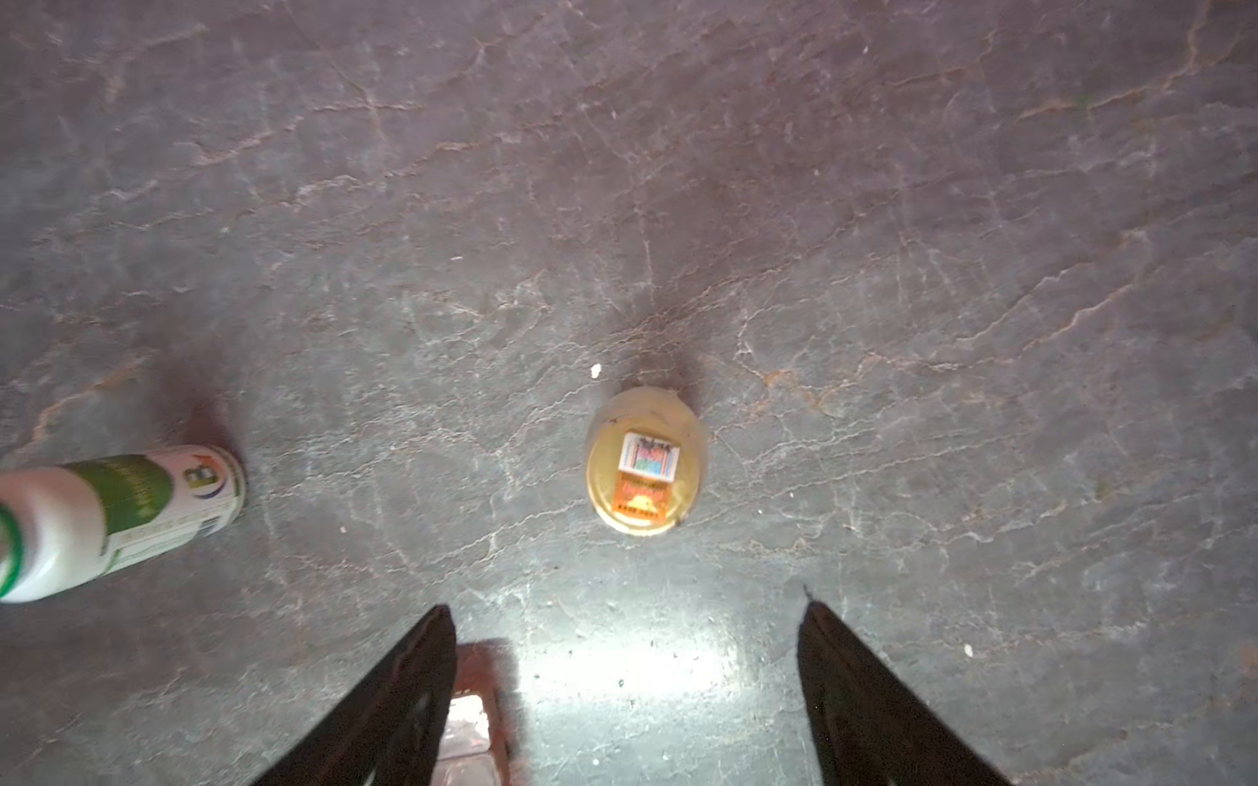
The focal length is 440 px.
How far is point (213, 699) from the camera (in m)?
0.265
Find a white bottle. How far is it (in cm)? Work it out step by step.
Location: (115, 511)
Edges: (109, 457), (126, 566)
Size in the image = √((126 - 109)² + (566 - 457)²) = 110 px
Physical size ≈ 4.8 cm
Depth = focal length · physical size / size in the image = 440 · 4.8 / 110 = 19.2 cm
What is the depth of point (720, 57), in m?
0.234
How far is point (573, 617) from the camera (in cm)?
24.4
